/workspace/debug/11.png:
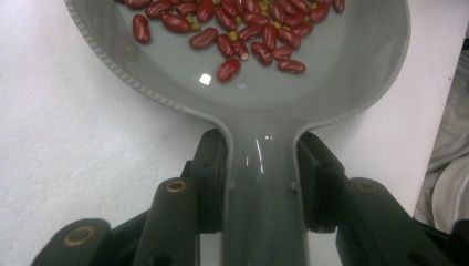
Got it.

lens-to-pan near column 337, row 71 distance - 136 mm
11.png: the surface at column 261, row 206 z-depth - 83 mm
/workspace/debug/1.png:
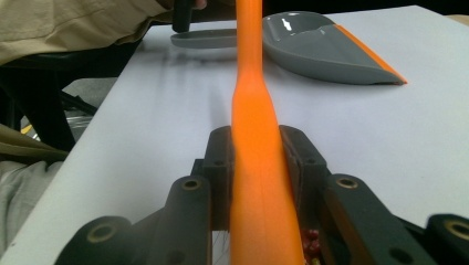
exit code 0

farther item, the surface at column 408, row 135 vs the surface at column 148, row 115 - The surface at column 148, row 115
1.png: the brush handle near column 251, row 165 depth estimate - 85 mm
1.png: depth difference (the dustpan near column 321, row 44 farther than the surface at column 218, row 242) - 202 mm
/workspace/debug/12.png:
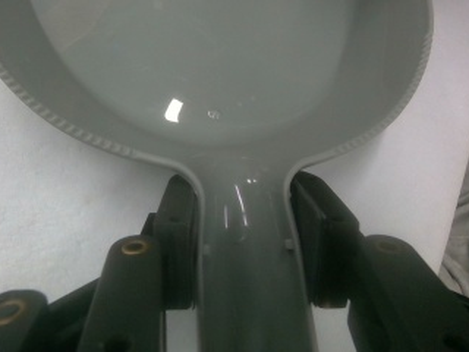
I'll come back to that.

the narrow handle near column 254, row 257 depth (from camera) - 87 mm
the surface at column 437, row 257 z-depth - 142 mm
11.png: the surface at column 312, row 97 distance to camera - 120 mm
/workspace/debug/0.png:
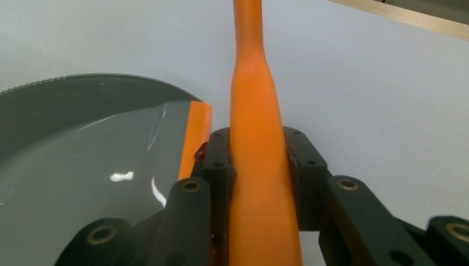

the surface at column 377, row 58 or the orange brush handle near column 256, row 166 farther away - The surface at column 377, row 58
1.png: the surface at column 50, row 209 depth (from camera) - 165 mm
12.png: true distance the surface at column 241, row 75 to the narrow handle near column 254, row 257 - 80 mm
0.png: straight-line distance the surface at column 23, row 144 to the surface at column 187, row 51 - 153 mm
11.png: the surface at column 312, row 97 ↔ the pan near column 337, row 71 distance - 32 mm
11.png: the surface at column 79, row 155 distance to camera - 108 mm
